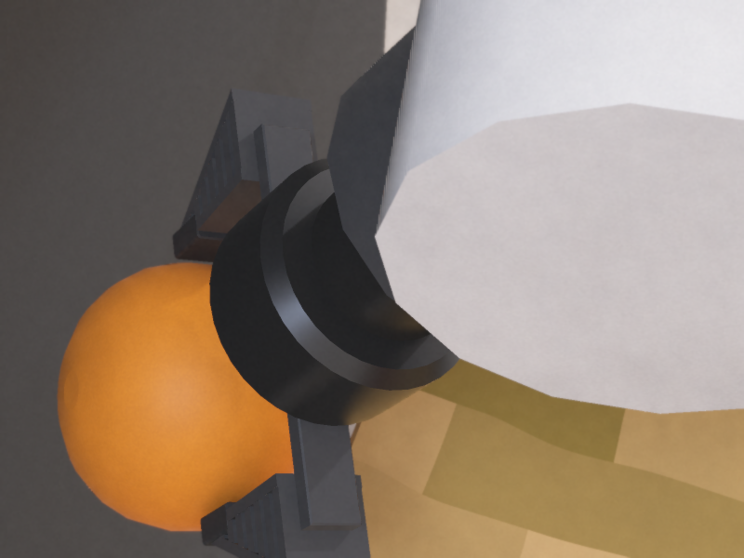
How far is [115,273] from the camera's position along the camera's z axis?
73.1cm

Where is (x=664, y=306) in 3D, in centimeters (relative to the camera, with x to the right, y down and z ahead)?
(5.5, 0.5, 31.9)

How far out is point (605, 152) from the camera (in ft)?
0.929

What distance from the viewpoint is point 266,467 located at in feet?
1.584

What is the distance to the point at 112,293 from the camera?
494 mm

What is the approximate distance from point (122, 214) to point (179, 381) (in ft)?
0.847

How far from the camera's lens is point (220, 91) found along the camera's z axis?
806mm

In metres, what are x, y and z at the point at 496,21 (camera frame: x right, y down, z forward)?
(0.022, -0.045, 0.297)

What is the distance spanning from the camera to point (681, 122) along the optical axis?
10.77 inches

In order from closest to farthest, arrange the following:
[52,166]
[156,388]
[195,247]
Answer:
[156,388] < [195,247] < [52,166]

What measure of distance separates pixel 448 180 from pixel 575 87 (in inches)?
1.21

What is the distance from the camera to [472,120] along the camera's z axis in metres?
0.287

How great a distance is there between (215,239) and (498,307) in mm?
187

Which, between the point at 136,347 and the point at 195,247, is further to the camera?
the point at 195,247

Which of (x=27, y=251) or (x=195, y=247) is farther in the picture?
(x=27, y=251)

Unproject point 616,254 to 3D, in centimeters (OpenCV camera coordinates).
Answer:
(4.4, -0.4, 30.8)

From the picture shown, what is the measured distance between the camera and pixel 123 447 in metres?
0.473

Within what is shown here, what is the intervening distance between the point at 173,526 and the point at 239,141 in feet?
0.370

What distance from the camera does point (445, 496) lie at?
61.4 centimetres

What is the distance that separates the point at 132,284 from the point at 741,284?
22.7 cm

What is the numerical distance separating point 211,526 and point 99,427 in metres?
0.042

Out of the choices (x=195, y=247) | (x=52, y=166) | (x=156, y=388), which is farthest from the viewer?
(x=52, y=166)
